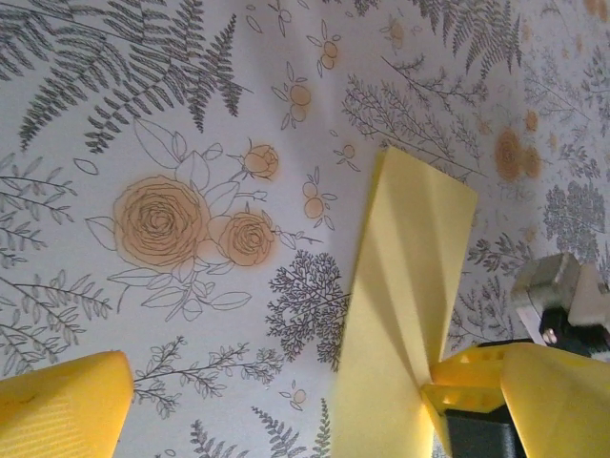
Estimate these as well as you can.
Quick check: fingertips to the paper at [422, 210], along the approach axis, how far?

Estimated 163 mm.

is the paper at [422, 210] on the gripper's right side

yes

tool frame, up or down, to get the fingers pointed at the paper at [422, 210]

You'd move down.

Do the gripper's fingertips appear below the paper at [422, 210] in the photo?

Yes.

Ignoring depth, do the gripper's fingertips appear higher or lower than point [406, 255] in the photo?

The gripper's fingertips are lower in the photo.

